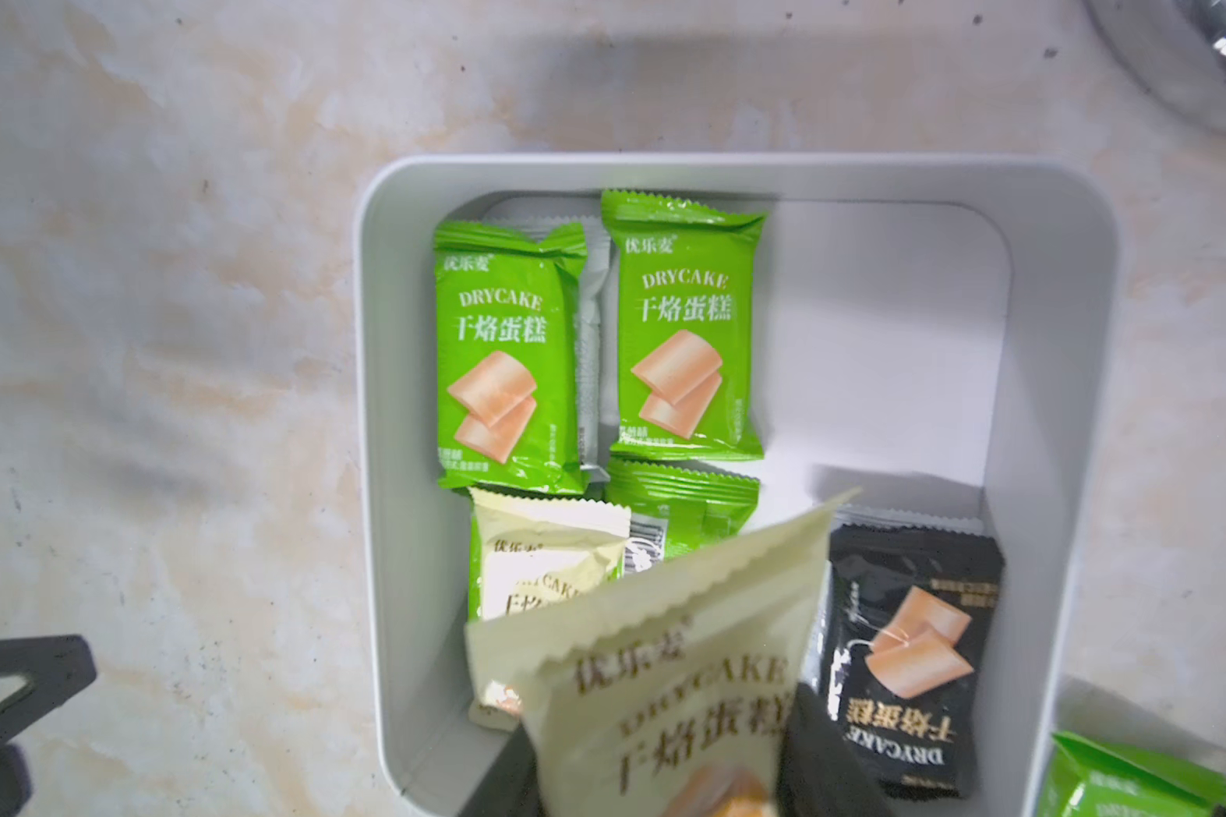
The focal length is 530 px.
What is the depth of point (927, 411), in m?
0.174
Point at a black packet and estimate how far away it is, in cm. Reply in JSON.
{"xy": [908, 738], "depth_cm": 15.4}
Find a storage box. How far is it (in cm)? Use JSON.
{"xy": [934, 267], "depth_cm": 16.8}
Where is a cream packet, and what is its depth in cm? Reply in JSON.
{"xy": [544, 546], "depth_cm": 17.1}
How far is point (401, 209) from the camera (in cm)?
14.4
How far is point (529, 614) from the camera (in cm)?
6.1
